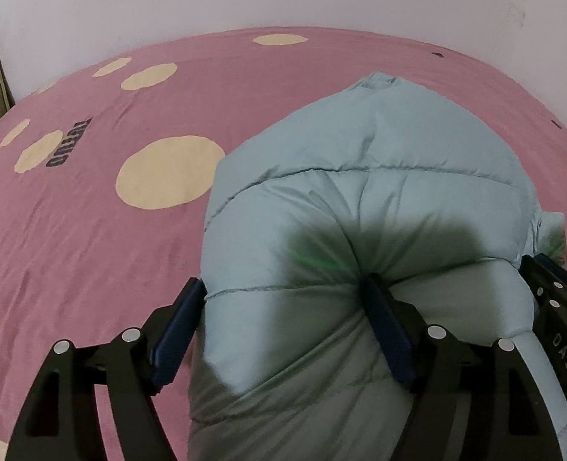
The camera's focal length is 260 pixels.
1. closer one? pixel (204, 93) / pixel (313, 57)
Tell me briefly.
Pixel (204, 93), I think.
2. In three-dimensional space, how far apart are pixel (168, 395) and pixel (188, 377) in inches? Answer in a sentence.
They're about 0.6 inches apart.
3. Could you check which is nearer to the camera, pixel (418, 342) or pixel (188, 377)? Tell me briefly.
Should be pixel (418, 342).
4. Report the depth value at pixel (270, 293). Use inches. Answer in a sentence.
I'd estimate 3.6 inches.
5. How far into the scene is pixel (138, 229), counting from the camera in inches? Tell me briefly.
Roughly 6.8 inches from the viewpoint.
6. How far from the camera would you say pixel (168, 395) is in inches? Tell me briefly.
4.3 inches.
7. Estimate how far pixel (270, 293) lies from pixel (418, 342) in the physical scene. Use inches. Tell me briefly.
Looks like 2.1 inches.
